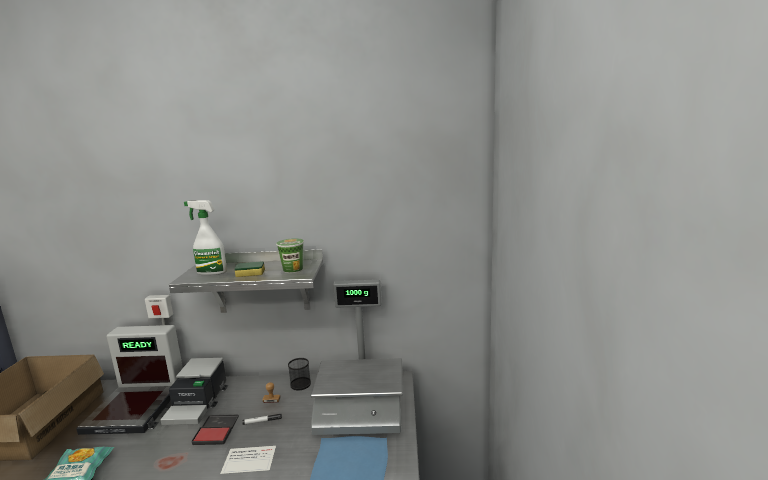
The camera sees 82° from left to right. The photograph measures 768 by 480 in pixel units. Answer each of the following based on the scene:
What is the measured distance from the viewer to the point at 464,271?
1.715m

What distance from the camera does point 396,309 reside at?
5.790ft

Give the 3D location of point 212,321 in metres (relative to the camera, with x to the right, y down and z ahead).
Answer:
(-0.697, 0.331, 1.800)

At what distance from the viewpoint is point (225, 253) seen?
171.5 cm

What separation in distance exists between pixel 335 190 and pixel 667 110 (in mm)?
1207

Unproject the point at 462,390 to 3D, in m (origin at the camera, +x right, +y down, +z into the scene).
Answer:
(0.329, 0.631, 1.855)

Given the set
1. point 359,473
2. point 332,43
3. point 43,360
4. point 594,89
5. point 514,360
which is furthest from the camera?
point 43,360

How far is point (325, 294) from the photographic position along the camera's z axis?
175.6 centimetres

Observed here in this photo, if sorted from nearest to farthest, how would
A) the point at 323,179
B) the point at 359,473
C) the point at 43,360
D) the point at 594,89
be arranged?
1. the point at 594,89
2. the point at 359,473
3. the point at 323,179
4. the point at 43,360

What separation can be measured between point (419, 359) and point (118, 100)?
4.900 feet

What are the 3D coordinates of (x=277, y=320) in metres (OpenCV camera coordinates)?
(-0.431, 0.326, 1.791)

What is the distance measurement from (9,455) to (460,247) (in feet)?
5.463

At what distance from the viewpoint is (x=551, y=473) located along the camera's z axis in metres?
1.086

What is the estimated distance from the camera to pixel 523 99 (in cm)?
119.7

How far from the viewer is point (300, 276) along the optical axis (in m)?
1.532

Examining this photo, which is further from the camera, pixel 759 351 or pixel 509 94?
pixel 509 94

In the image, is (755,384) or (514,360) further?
(514,360)

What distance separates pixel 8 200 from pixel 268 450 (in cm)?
136.9

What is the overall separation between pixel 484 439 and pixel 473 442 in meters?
0.049

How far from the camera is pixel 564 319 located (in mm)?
957

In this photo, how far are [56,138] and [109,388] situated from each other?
3.290ft

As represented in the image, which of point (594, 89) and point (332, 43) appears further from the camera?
point (332, 43)

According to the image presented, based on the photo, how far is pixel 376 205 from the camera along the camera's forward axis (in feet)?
5.430
